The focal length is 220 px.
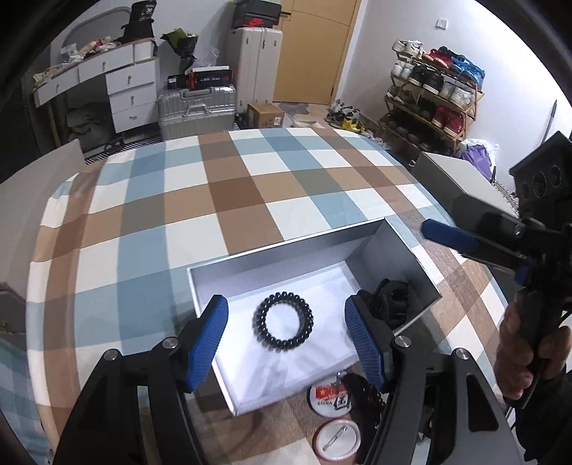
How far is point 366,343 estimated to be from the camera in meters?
0.080

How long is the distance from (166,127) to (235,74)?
23.58 inches

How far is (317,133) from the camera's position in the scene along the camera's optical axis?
0.448m

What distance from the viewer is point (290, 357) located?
6.51 inches

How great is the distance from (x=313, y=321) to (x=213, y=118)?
1.292 m

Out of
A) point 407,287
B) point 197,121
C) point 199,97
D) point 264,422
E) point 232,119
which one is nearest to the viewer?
point 264,422

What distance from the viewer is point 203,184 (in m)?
0.283

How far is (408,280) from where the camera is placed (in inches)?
7.22

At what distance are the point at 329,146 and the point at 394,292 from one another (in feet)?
1.102

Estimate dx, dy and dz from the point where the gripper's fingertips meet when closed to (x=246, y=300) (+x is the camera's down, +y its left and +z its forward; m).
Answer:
(0.016, 0.035, 0.060)

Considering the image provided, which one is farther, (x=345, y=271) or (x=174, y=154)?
(x=174, y=154)

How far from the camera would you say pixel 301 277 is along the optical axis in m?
0.215

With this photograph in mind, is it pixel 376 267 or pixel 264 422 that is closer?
pixel 264 422

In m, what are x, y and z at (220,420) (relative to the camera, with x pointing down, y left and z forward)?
(0.136, 0.051, 0.124)

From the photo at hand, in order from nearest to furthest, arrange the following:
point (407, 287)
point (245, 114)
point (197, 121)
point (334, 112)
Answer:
point (407, 287) → point (197, 121) → point (245, 114) → point (334, 112)

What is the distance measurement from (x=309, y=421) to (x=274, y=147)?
0.398 m

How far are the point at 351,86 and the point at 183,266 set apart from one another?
2417 mm

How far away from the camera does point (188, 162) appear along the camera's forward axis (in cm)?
31.1

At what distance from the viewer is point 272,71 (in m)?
1.158

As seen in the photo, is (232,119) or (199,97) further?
(232,119)

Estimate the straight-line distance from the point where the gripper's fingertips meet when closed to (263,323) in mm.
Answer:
58

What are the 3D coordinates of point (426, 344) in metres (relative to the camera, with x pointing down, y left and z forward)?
(0.109, -0.153, 0.186)

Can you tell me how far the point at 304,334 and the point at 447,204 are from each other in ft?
1.382

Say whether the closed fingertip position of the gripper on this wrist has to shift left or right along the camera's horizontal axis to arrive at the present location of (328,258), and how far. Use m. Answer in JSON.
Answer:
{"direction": "right", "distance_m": 0.041}

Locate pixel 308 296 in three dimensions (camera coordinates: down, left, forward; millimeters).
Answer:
(49, -21, 204)

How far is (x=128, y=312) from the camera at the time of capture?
0.161 m

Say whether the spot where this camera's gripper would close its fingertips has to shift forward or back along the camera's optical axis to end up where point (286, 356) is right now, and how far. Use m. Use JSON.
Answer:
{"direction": "forward", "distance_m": 0.035}
